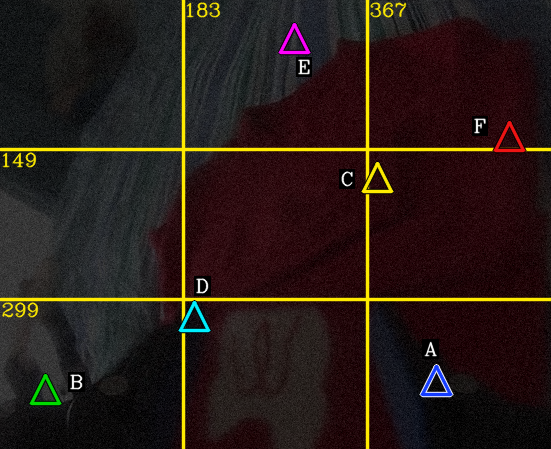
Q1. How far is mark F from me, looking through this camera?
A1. Around 17.8 centimetres

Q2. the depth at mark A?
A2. Around 7.9 centimetres

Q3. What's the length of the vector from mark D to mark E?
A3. Around 39.9 centimetres

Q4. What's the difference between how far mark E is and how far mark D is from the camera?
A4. Around 31.5 centimetres

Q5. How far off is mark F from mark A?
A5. Around 15.5 centimetres

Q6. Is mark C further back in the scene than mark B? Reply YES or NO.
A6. NO

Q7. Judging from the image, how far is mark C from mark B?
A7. Around 72.1 centimetres

